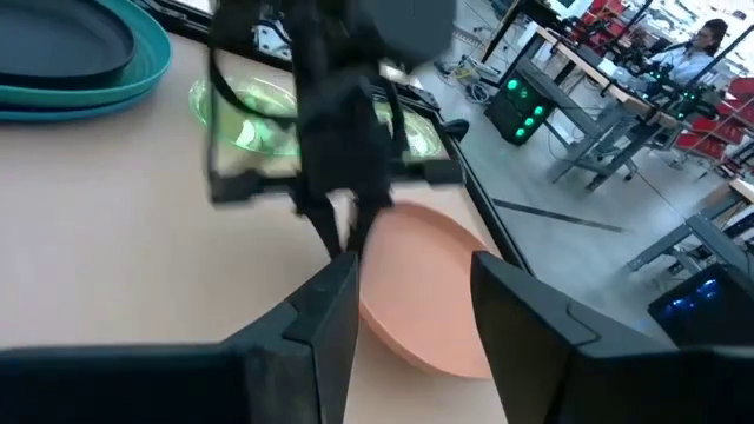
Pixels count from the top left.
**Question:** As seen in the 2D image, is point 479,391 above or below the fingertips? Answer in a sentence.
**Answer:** Point 479,391 appears below the fingertips in the 2D image.

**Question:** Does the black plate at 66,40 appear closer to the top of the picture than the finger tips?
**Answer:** Yes.

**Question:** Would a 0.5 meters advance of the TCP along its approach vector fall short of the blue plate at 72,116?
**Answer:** no

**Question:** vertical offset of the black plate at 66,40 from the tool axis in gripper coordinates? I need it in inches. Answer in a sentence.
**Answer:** The TCP, moving up or down in the gripper's frame to center on the black plate at 66,40, needs to go 3 inches up.

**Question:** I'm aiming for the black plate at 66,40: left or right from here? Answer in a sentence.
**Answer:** Aligning the TCP with the black plate at 66,40 requires a shift to the left.

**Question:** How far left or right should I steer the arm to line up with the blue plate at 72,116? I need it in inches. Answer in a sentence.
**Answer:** The horizontal offset in the image from the tool tip to the blue plate at 72,116 is 11 inches to the left.

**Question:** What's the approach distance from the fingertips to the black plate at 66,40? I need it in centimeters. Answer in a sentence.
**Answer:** The gripper's remaining advance to be level with the black plate at 66,40 is 30 centimeters.

